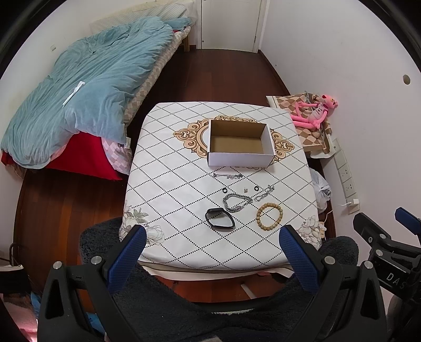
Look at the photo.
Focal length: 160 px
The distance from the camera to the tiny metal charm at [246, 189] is 431 mm.
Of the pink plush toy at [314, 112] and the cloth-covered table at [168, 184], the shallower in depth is the cloth-covered table.
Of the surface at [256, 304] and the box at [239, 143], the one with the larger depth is the box at [239, 143].
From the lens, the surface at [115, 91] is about 445 mm away.
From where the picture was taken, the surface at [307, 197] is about 425 mm away.
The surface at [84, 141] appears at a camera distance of 487 mm.
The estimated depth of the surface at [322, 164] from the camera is 885 mm.
